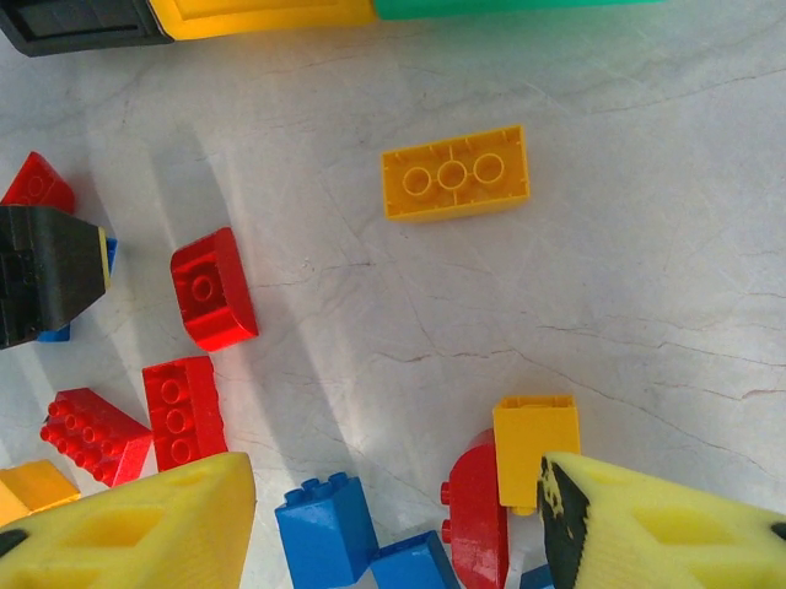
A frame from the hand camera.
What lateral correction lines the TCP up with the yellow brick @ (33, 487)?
0.220 meters to the left.
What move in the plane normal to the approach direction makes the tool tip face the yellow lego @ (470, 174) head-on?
0.034 meters to the right; 0.027 meters up.
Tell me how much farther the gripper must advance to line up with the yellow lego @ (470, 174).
Approximately 0.146 meters.
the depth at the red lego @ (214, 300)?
Approximately 0.253 meters.
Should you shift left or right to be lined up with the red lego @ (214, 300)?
Left.
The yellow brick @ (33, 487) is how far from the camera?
Approximately 0.295 meters.
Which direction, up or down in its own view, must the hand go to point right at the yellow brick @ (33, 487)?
Down.
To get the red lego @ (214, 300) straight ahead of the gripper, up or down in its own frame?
Down.
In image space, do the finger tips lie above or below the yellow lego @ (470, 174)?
Below.
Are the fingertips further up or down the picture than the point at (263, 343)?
Down.
